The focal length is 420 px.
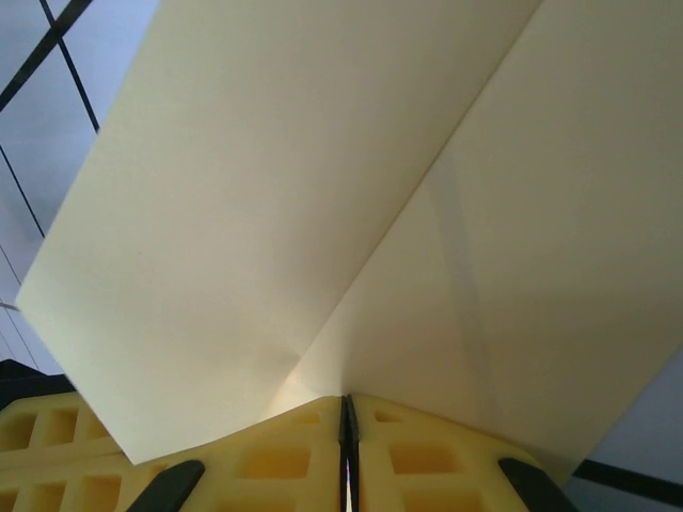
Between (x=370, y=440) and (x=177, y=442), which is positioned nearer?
(x=370, y=440)

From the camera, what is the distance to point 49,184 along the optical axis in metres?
0.159

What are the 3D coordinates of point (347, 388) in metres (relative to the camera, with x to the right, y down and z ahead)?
(0.001, 0.026, 0.085)

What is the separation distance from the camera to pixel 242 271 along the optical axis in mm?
79

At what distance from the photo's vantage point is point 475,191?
59 millimetres

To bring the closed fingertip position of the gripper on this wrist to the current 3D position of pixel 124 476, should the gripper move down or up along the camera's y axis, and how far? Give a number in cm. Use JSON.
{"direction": "down", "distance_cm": 2.0}

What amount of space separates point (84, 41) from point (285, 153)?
0.074m

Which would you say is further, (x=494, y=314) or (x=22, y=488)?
(x=22, y=488)

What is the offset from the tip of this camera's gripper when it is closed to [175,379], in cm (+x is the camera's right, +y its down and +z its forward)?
(-4.0, -0.7, 0.4)

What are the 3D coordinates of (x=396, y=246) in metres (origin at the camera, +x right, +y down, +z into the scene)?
(0.009, -0.002, 0.069)

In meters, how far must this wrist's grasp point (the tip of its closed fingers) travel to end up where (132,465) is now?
0.060

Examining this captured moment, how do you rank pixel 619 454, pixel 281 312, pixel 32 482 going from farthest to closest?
1. pixel 32 482
2. pixel 281 312
3. pixel 619 454

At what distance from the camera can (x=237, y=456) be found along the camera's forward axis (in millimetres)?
65

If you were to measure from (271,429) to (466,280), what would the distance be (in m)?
0.042

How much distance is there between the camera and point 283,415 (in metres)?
0.078

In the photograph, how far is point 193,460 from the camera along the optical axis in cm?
6.4

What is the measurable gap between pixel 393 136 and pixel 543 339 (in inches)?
1.45

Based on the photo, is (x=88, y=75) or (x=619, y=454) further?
(x=88, y=75)

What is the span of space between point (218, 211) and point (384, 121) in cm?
3.3

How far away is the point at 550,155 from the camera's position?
5.2 centimetres

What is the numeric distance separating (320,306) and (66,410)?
0.291ft

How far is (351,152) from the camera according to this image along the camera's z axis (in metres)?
0.065

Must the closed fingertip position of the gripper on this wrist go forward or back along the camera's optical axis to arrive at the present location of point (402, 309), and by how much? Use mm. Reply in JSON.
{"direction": "back", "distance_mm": 21}

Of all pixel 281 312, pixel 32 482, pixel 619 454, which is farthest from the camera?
pixel 32 482

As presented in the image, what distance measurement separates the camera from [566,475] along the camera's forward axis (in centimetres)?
6.5

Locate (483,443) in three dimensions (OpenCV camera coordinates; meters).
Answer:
(0.023, 0.029, 0.067)
